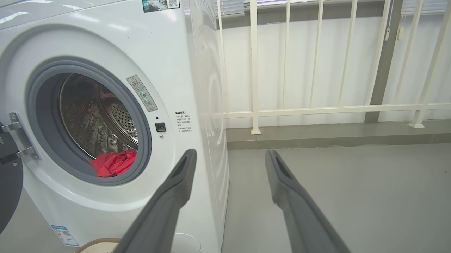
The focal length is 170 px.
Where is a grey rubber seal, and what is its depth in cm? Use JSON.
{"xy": [71, 158], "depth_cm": 49.7}
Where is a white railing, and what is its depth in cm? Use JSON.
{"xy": [312, 111], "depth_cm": 125.3}
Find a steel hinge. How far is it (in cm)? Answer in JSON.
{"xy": [29, 149], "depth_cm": 45.2}
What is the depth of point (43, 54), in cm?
35.9
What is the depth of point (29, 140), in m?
0.45
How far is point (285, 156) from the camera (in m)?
1.13
